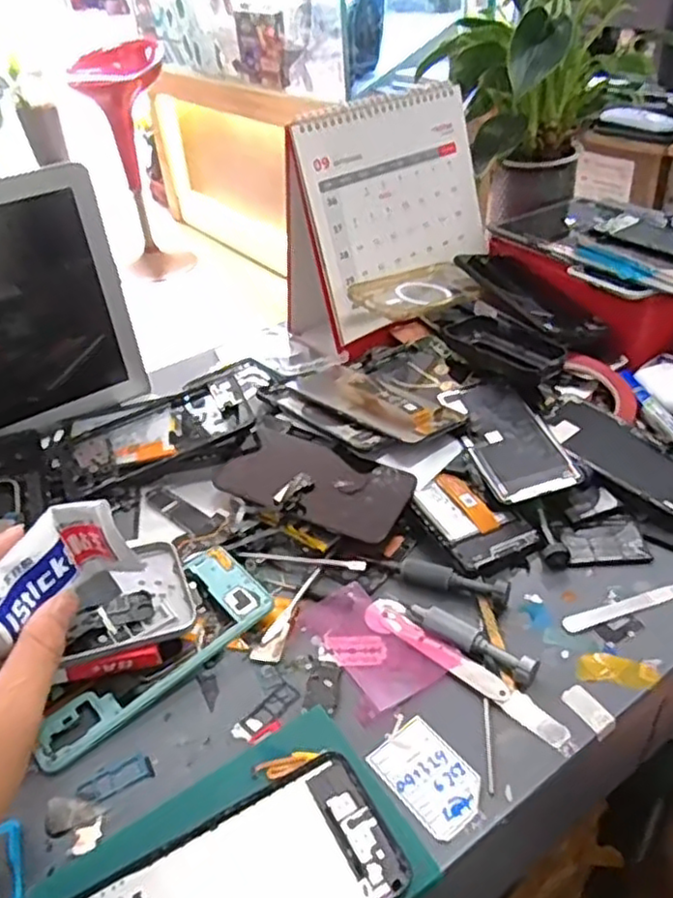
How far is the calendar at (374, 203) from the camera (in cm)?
70.3
